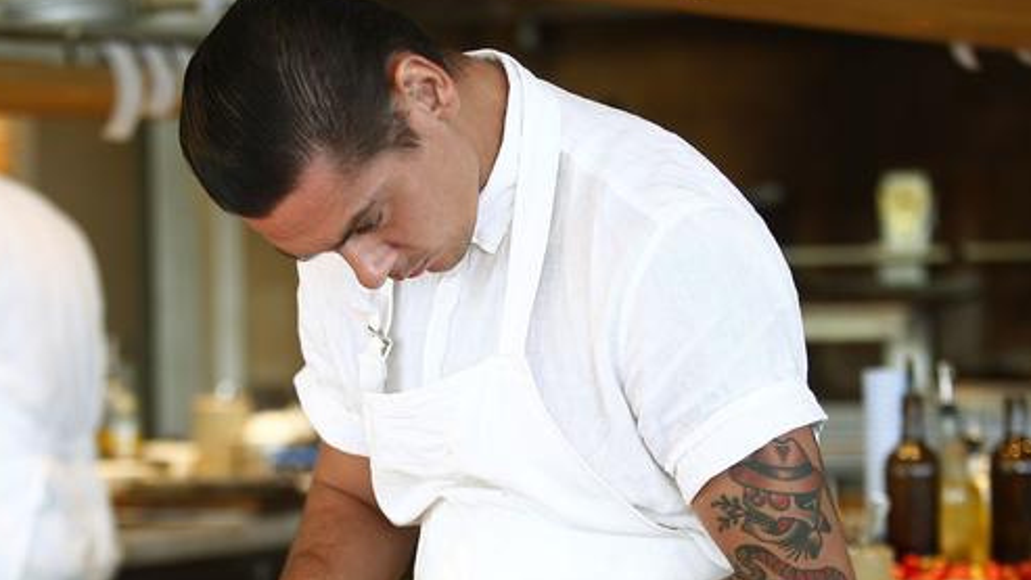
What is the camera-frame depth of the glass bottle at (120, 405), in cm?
737.9
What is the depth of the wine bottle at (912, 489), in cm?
419.9
